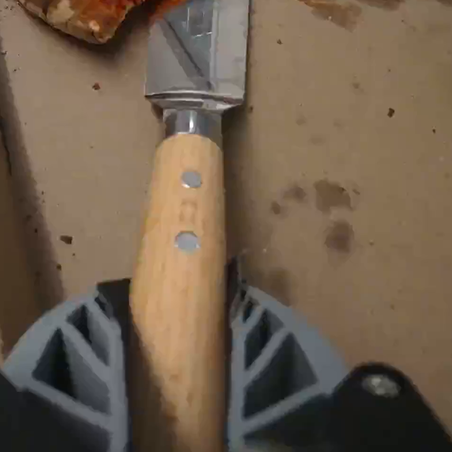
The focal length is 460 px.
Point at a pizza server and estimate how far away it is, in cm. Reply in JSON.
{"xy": [197, 40], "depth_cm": 20.1}
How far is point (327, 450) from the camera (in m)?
0.062
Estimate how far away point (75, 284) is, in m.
0.160
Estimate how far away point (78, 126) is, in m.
0.195
